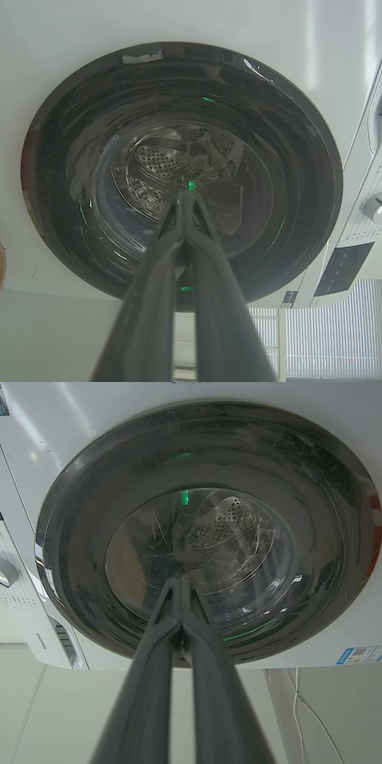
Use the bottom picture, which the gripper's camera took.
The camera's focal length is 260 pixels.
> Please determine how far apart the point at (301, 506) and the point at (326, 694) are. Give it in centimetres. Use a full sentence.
distance from the point at (301, 506) to the point at (326, 694) is roughly 88.8 cm
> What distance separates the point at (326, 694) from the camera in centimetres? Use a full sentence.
From where the picture was taken, the point at (326, 694) is about 96.6 cm away.
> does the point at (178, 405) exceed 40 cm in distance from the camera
no
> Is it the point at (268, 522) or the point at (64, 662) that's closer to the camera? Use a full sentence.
Of the point at (64, 662) and the point at (268, 522), the one nearer the lens is the point at (268, 522).
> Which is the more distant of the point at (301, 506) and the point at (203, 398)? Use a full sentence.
Looking at the point at (301, 506) and the point at (203, 398), the one further back is the point at (301, 506).
